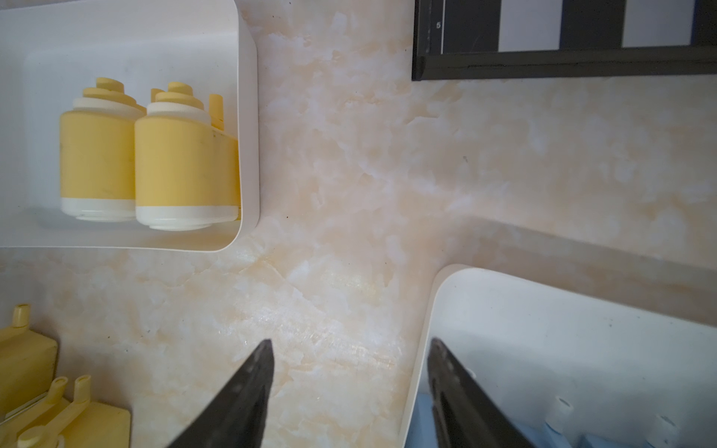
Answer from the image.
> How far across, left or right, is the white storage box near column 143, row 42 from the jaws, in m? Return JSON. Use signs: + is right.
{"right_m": -0.201}
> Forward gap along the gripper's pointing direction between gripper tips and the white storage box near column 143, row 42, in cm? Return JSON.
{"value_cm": 21.8}
